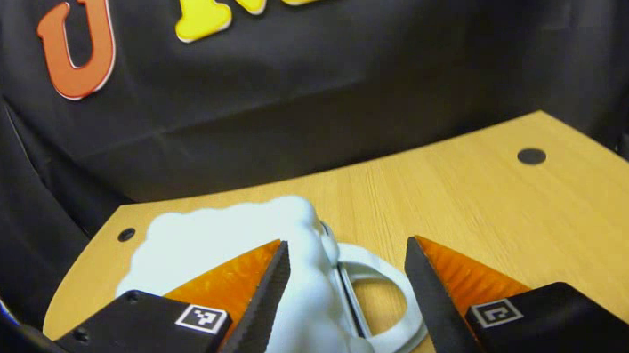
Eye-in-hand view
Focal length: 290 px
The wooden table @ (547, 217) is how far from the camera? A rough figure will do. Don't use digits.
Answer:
ten inches
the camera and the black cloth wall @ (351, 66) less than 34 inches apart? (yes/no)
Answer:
yes
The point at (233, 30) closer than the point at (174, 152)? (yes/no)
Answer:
yes
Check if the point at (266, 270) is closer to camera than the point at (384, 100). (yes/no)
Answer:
yes
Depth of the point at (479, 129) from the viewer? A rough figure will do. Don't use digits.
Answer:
nineteen inches
